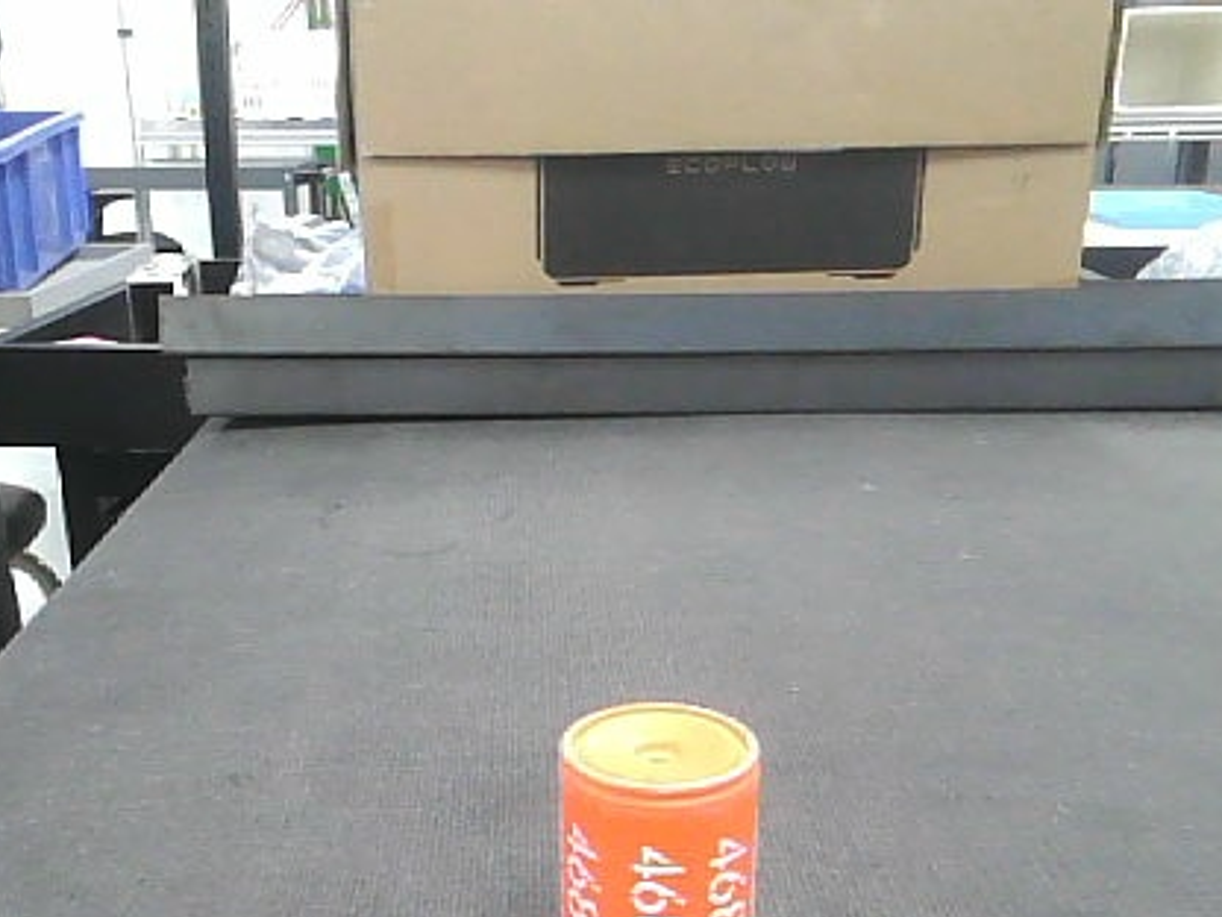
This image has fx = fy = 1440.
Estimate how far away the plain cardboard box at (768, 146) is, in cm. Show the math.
Actual size ≈ 44.7 cm
Edge pixels: (356, 146), (1091, 146)
Size in pixels = 1091 - 356 = 735 px
Depth = focal length · actual size / size in pixels = 1440 · 44.7 / 735 = 87.6 cm
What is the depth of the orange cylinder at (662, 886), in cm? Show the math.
Actual size ≈ 4.3 cm
Edge pixels: (562, 886), (753, 886)
Size in pixels = 753 - 562 = 191 px
Depth = focal length · actual size / size in pixels = 1440 · 4.3 / 191 = 32.4 cm
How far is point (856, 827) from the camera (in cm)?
44.8
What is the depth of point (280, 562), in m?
0.690
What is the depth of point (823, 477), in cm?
79.1
